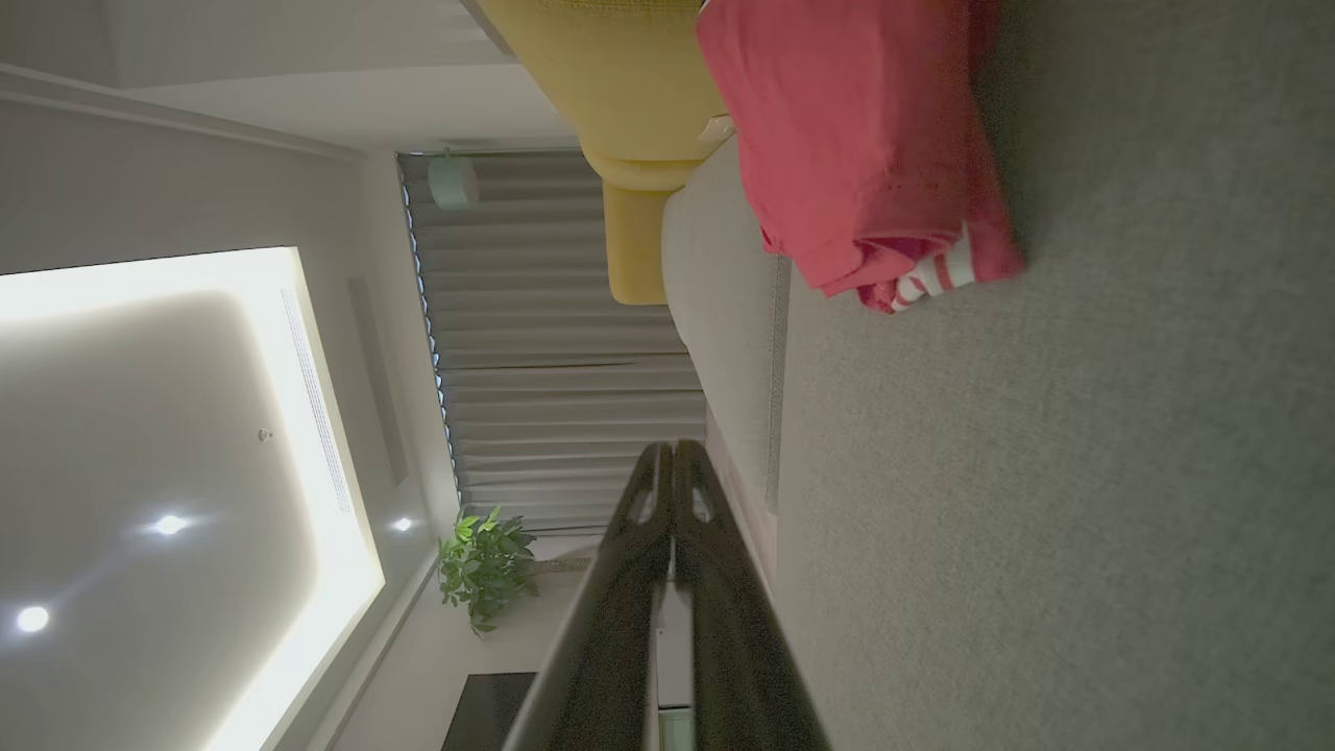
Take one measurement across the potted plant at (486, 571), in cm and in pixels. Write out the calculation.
Actual size ≈ 62.1 cm
Edge pixels: (439, 576), (531, 568)
Apparent size = sqrt((531 - 439)^2 + (576 - 568)^2) = 92 px
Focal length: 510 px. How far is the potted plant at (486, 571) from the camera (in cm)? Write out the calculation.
Distance = focal length * actual size / apparent size = 510 * 62.1 / 92 = 344.2 cm
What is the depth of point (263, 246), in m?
2.528
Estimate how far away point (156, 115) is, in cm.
179.1
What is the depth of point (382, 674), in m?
2.974
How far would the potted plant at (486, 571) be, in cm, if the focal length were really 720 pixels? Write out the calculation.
Distance = focal length * actual size / apparent size = 720 * 62.1 / 92 = 486.0 cm
